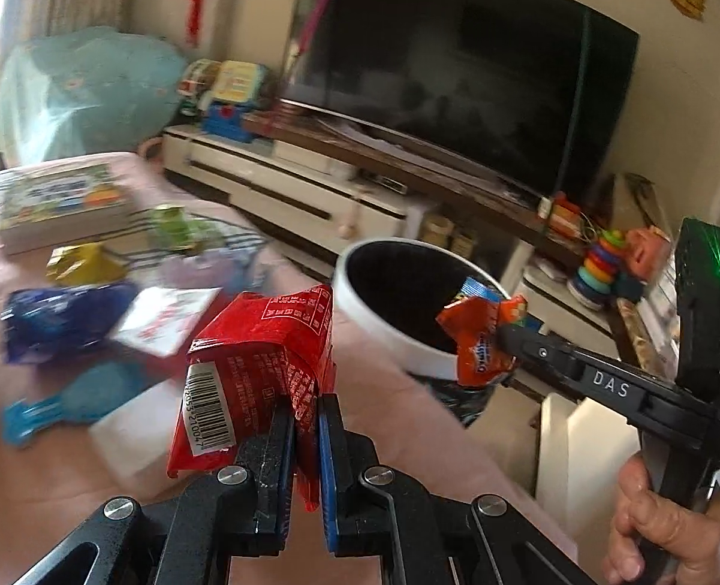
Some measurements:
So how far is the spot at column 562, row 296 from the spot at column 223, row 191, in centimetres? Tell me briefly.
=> Roughly 129.7cm in a straight line.
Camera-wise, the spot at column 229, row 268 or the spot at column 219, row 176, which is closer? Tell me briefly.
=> The closer one is the spot at column 229, row 268.
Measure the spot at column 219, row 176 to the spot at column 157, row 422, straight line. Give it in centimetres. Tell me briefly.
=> Somewhere around 140.4cm.
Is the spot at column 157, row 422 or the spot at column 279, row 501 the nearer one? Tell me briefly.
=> It looks like the spot at column 279, row 501 is nearer.
